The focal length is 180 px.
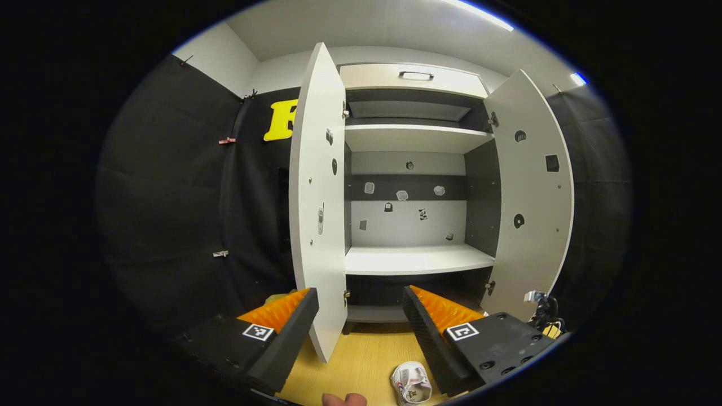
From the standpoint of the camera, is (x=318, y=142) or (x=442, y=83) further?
(x=442, y=83)

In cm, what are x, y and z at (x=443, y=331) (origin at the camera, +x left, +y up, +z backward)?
(-4.5, -7.7, -6.6)

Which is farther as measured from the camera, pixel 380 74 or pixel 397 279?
pixel 397 279

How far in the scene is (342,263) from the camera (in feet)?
1.42

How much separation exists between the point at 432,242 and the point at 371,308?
39.7 cm

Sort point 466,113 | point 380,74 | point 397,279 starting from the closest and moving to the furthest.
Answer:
point 380,74 → point 466,113 → point 397,279

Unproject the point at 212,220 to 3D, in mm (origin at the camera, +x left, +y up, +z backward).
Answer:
(765, -90, -703)

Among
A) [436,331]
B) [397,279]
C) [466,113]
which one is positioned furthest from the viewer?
[397,279]

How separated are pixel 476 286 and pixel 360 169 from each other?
2.300 feet

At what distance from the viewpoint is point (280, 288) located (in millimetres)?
868

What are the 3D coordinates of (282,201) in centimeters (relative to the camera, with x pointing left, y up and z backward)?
(40.4, 2.6, -87.6)

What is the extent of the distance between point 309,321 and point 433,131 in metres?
0.56

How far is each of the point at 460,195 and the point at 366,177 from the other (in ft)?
1.37

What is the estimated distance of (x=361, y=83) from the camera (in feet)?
1.45

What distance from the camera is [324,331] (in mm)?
254

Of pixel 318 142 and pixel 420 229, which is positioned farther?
pixel 420 229

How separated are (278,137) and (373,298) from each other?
1006 mm

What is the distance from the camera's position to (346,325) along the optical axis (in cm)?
49.2

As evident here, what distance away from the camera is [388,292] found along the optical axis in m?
0.63

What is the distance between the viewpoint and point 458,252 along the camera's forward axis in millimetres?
557

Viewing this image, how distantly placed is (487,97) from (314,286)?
735mm

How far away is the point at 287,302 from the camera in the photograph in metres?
0.11

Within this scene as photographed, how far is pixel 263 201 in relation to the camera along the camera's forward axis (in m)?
0.86
